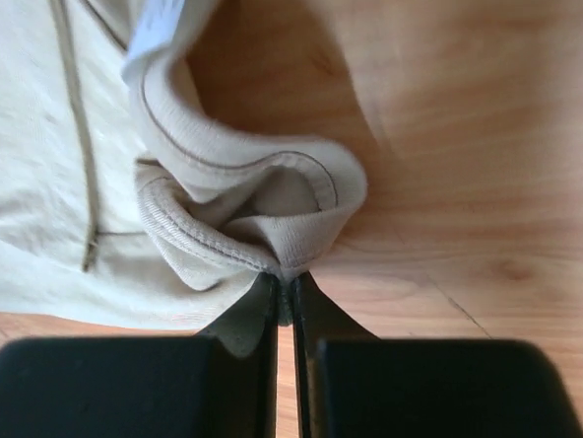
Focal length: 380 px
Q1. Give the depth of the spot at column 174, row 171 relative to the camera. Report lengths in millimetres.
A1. Around 123 mm.

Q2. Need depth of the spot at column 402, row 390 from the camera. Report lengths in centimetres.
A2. Around 3.1 cm.

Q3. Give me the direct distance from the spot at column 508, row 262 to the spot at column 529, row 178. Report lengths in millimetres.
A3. Around 29 mm.

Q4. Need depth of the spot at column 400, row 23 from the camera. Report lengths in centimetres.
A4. Around 9.2 cm.

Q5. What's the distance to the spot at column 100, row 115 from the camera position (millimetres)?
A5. Around 148 mm.

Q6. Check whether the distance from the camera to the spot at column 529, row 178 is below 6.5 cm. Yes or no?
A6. No.

